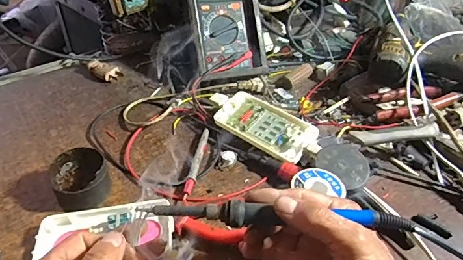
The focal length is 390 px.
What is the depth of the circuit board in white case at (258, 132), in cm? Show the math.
Endpoints: (209, 99), (317, 153)
Real size ≈ 15.2 cm
Apparent size = √((317 − 209)² + (153 − 99)²) = 121 px
Depth = focal length × real size ÷ apparent size = 390 × 15.2 ÷ 121 = 49.0 cm
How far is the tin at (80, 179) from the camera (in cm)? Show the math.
Endpoints: (80, 147), (80, 210)
Real size ≈ 6.8 cm
Apparent size = 210 − 147 = 63 px
Depth = focal length × real size ÷ apparent size = 390 × 6.8 ÷ 63 = 42.1 cm
